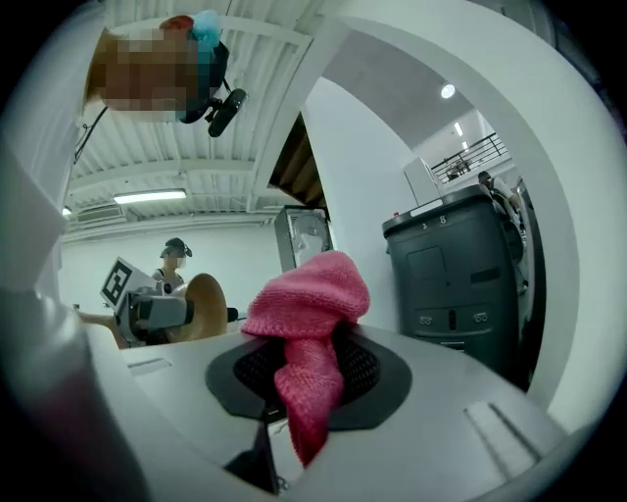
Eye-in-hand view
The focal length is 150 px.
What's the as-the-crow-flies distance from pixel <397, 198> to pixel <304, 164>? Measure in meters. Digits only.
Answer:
1.44
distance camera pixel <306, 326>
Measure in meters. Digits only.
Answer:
0.08
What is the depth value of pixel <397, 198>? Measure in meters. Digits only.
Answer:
1.27
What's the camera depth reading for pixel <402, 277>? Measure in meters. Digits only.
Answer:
0.64
